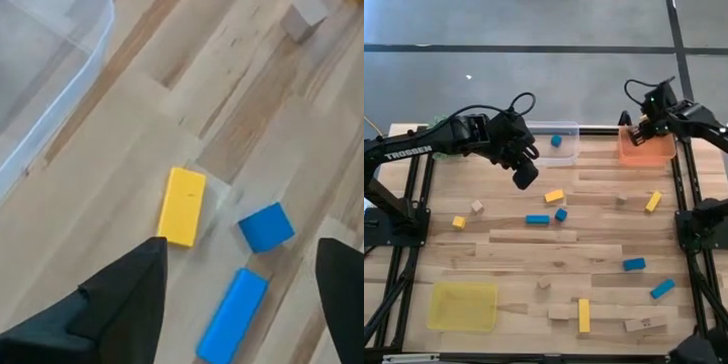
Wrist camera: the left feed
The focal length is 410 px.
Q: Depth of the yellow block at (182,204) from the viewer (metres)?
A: 0.331 metres
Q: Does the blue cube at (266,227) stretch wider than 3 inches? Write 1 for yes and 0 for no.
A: 0
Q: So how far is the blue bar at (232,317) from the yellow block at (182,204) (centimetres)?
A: 9.6 centimetres
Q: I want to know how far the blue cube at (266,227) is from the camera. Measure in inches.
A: 13.0 inches
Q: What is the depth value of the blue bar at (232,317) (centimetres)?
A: 32.0 centimetres
